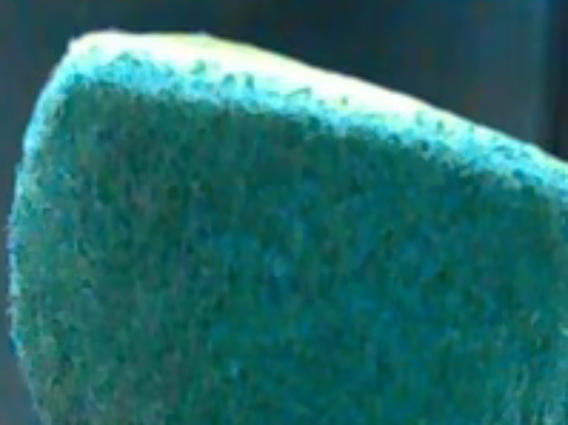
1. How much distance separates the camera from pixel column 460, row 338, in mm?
roughly 67 millimeters
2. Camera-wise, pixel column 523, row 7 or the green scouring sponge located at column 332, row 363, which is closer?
the green scouring sponge located at column 332, row 363
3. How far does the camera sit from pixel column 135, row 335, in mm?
roughly 70 millimeters
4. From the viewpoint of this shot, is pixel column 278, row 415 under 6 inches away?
yes
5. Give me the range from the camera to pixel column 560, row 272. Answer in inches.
roughly 2.7 inches
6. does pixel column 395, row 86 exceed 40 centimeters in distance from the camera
no
